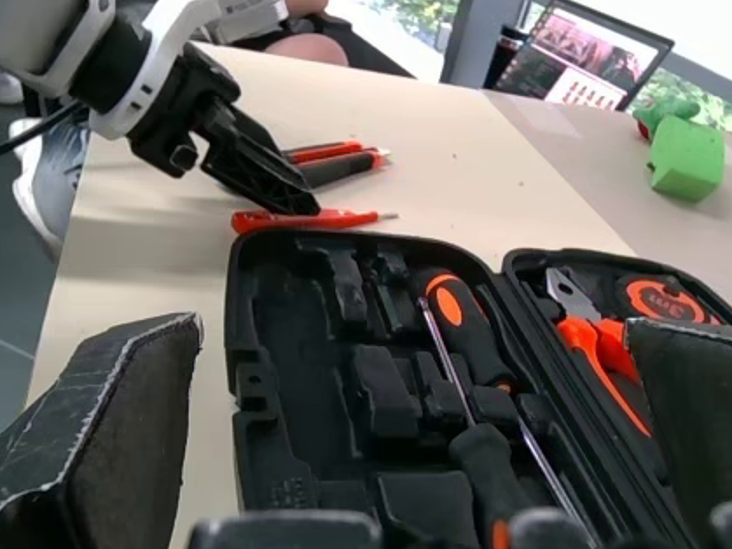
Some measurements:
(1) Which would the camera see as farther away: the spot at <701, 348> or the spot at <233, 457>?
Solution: The spot at <233, 457>
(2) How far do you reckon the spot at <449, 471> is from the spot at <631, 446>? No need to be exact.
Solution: ~76 millimeters
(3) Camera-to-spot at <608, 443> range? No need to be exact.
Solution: ~279 millimeters
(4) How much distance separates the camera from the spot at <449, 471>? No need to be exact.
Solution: ~269 millimeters
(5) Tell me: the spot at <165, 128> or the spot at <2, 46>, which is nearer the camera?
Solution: The spot at <2, 46>
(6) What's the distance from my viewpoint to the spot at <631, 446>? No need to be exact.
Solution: ~277 millimeters
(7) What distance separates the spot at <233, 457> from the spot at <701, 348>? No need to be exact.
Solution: ~194 millimeters
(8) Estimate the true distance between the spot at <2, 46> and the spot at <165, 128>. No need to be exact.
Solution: ~84 millimeters
